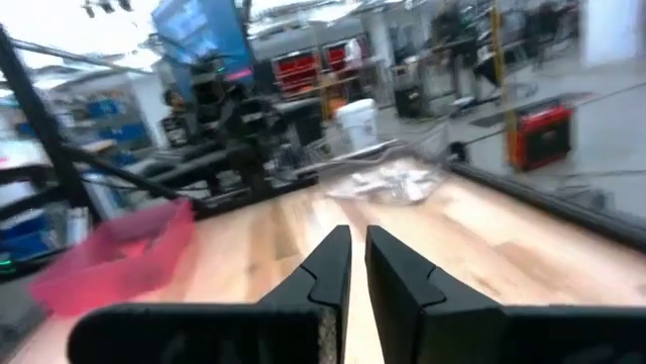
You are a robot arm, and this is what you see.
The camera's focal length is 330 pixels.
is pixel 617,178 behind pixel 181,186 depth-wise
yep
Less than 900 mm between the lens and pixel 102,226?
yep
what is distance between pixel 529,134 and pixel 500,154
Measure in millimeters. Roughly is fine.
~522 mm
Please determine whether pixel 500,154 is closer to the camera than pixel 298,248.
nope
